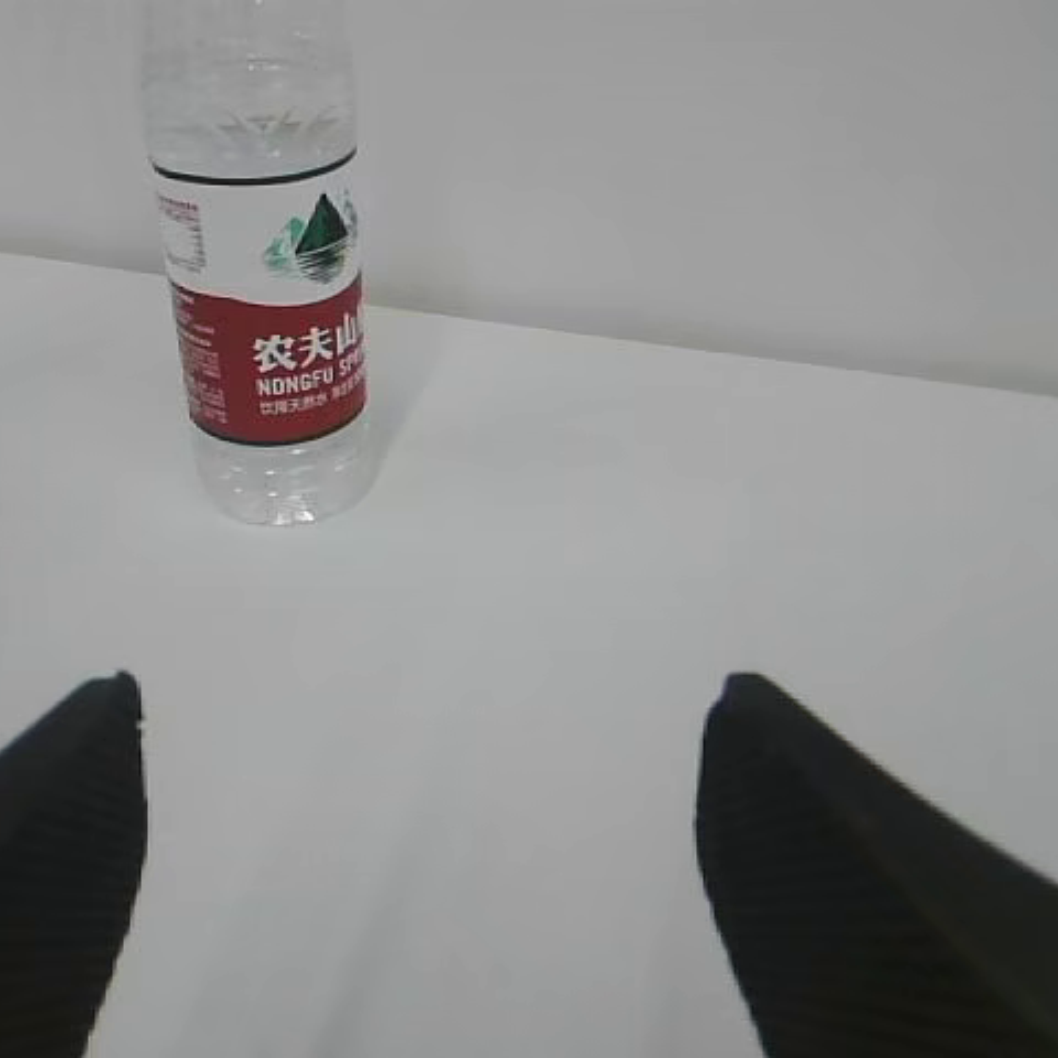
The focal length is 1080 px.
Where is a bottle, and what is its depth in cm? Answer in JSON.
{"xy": [250, 78], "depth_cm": 30.4}
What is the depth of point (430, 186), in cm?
50.0
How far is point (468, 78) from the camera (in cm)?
46.6
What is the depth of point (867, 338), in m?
0.478
